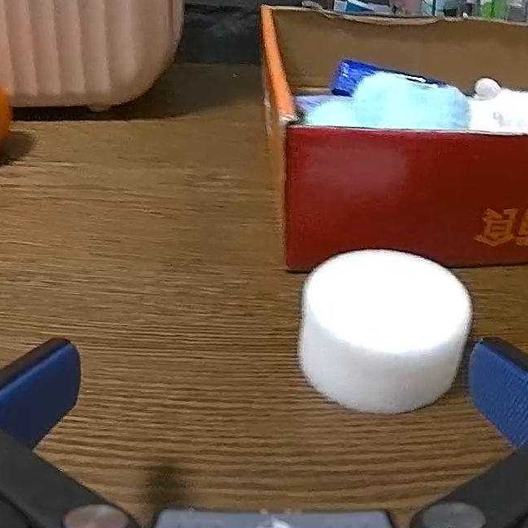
[request] How wide does the white foam cylinder measure?
[reply] Around 0.058m
